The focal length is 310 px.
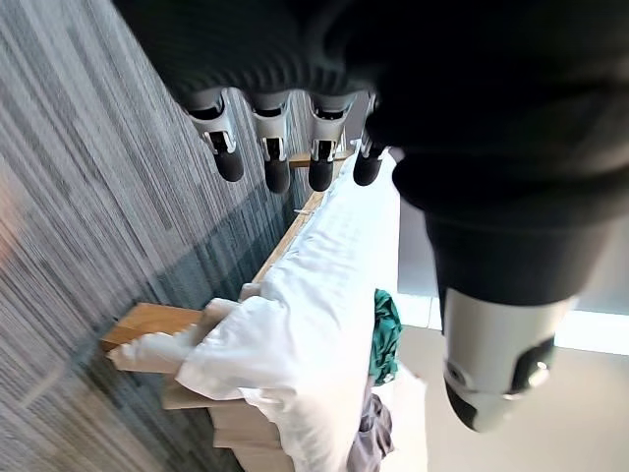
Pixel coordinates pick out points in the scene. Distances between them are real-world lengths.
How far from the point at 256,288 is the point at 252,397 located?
0.269m

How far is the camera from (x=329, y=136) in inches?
5.79

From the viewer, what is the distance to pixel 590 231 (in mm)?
64

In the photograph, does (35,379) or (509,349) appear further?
(35,379)

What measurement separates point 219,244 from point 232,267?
0.113 m

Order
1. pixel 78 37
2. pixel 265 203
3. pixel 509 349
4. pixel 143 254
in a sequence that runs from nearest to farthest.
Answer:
pixel 509 349 → pixel 78 37 → pixel 143 254 → pixel 265 203

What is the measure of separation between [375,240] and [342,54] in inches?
34.24

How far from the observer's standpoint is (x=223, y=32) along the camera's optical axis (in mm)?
67

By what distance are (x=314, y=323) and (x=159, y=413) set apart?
1.931 feet

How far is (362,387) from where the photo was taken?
69.5 centimetres

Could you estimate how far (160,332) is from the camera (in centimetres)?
66.4

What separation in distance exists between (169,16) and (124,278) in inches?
32.27

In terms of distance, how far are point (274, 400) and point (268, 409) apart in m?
0.030

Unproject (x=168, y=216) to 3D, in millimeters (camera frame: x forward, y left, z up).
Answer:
(852, 421, 102)

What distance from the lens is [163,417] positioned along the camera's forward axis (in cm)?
88.9

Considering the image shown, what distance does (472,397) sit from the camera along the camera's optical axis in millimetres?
114

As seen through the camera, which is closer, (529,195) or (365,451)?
(529,195)

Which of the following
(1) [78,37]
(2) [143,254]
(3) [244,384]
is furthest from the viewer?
(2) [143,254]

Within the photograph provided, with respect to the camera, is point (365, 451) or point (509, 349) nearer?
point (509, 349)

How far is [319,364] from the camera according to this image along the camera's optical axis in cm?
57.8

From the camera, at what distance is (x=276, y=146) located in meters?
0.154

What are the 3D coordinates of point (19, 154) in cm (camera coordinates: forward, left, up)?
(54.3, 53.6, 17.5)

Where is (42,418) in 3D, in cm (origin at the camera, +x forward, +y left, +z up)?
(60.8, 55.3, -32.8)
